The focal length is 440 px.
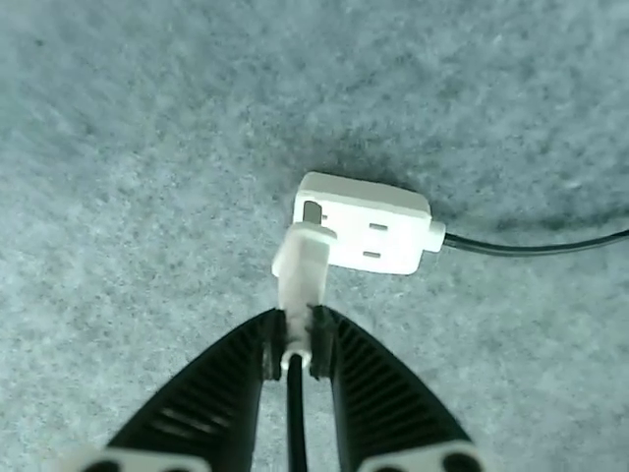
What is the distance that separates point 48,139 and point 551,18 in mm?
187

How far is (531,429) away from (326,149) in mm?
174

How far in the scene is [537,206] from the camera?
174 mm

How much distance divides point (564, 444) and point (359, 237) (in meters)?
0.16

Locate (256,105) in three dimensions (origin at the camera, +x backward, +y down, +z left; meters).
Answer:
(-0.164, -0.048, 0.026)

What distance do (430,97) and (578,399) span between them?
163mm

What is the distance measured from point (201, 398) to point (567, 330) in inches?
6.74

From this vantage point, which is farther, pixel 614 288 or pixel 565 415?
pixel 565 415

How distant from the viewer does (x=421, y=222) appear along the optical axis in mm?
161

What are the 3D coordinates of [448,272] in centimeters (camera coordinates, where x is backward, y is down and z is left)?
(-18.9, 1.5, -5.2)

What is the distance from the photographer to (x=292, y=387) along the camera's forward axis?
0.352 feet

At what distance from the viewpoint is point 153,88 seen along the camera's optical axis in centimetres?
16.3

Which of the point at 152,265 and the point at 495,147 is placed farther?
the point at 152,265

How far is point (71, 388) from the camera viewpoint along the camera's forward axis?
0.23 metres

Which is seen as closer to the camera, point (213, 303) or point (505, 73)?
point (505, 73)

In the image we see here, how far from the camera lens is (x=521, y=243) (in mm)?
181

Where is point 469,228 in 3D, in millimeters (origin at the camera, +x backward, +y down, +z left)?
(-180, -3, -58)

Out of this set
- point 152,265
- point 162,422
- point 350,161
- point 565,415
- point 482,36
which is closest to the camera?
point 162,422

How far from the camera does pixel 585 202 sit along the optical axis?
0.563 ft

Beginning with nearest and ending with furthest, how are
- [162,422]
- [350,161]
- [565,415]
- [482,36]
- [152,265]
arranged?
[162,422], [482,36], [350,161], [152,265], [565,415]

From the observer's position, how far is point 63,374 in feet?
0.74

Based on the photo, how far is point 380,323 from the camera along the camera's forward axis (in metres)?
0.20

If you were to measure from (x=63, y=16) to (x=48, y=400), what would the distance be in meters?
0.19
